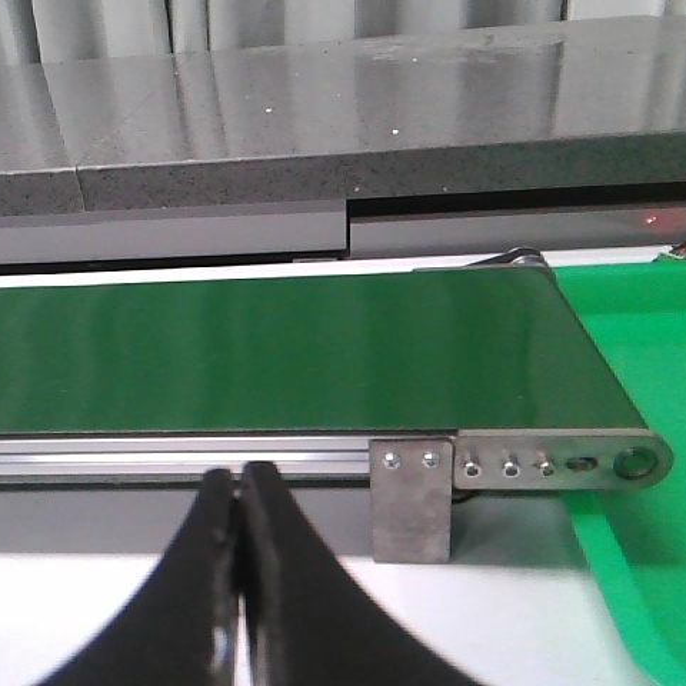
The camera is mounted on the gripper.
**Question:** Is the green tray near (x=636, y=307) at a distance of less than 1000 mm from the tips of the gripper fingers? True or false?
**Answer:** true

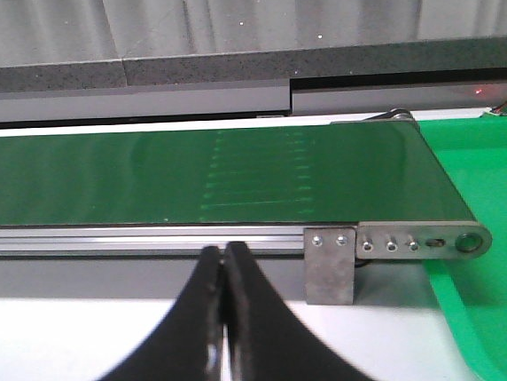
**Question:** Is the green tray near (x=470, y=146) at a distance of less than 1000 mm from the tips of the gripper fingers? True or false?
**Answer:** true

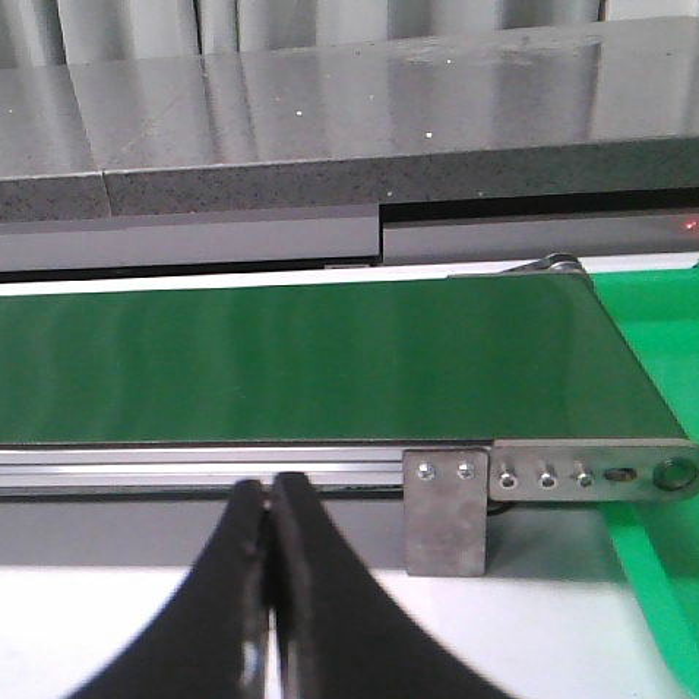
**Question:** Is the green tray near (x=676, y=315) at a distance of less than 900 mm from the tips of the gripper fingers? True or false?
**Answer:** true

